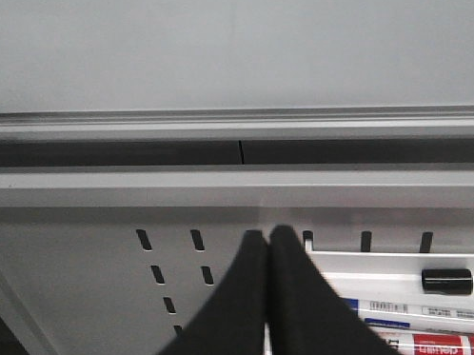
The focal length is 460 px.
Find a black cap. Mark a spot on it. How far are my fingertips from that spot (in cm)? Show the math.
Where the fingertips would meet: pixel (273, 263), depth ~ 11.7 cm
Black cap: pixel (452, 282), depth ~ 30.9 cm
Ahead = object depth - fingertip depth = 30.9 - 11.7 = 19.2 cm
Right of the fingertips ~ 11.9 cm
Down from the fingertips ~ 6.4 cm
Total distance = sqrt(ahead**2 + right**2 + down**2) = sqrt(19.2**2 + 11.9**2 + 6.4**2) = 23.5 cm
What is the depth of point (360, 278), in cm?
32.4
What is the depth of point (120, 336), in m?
0.42
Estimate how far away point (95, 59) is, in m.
0.24
